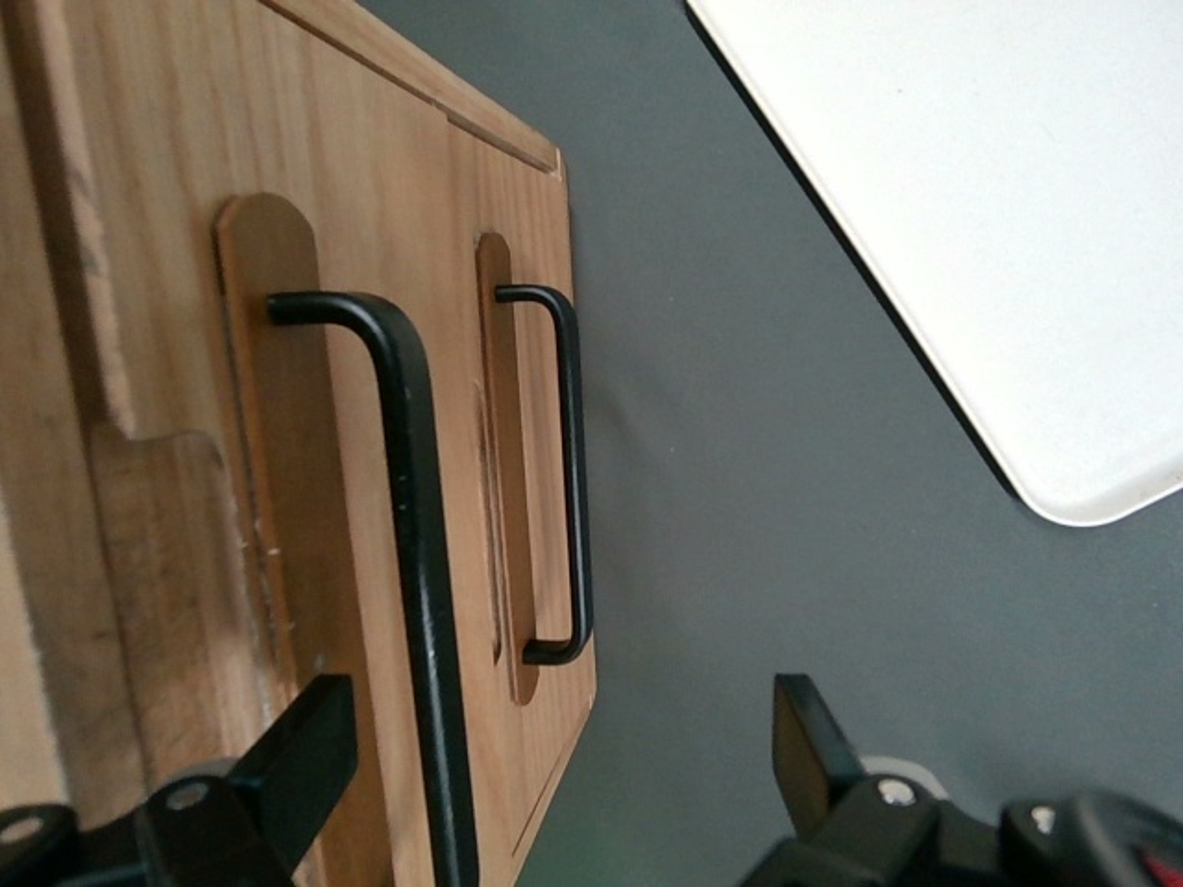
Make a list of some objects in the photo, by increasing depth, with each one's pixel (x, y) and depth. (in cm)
- wooden cabinet: [152, 627]; 12.9 cm
- white table: [1008, 174]; 35.8 cm

